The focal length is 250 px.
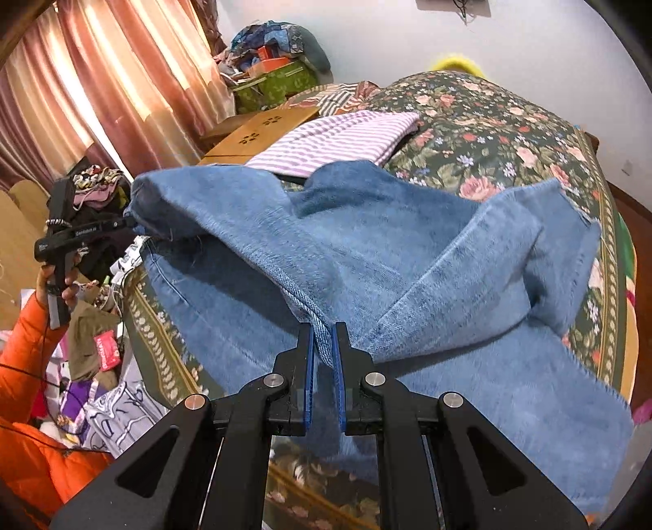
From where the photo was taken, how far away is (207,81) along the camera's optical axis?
50.92 inches

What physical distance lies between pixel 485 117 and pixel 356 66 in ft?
4.455

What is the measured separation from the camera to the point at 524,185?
266mm

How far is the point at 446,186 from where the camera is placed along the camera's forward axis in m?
0.320

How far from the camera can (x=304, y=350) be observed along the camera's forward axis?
9.8cm

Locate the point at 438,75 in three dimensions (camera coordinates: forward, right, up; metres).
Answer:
(0.537, 0.369, 0.605)

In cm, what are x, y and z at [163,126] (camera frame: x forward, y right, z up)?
(121.2, -101.6, 94.5)

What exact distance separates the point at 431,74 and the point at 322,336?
85.5 cm

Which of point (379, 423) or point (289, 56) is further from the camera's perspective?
point (289, 56)

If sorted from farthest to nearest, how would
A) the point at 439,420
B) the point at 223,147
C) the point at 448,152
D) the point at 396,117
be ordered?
the point at 223,147 → the point at 396,117 → the point at 448,152 → the point at 439,420

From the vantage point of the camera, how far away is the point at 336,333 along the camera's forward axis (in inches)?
4.27

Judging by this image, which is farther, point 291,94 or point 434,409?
point 291,94

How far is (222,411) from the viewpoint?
0.218 feet

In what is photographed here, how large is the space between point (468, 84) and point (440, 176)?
0.502m

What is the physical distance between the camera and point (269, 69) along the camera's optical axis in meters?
1.213

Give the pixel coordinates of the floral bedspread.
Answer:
[490,122]

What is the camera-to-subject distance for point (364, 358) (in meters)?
0.091

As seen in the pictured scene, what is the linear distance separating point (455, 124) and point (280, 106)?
0.976 m
